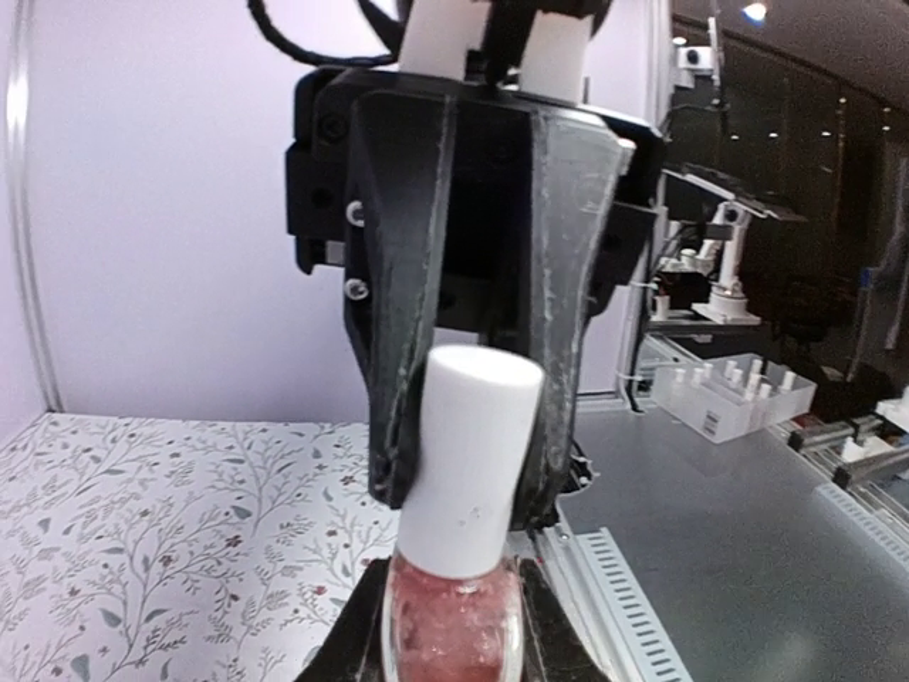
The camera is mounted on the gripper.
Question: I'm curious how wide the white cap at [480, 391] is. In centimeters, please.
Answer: ~1.3 centimeters

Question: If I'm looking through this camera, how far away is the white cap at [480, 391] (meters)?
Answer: ~0.057 meters

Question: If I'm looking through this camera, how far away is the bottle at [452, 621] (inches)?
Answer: ~2.5 inches

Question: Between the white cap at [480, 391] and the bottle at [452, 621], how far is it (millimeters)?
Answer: ~36 millimeters

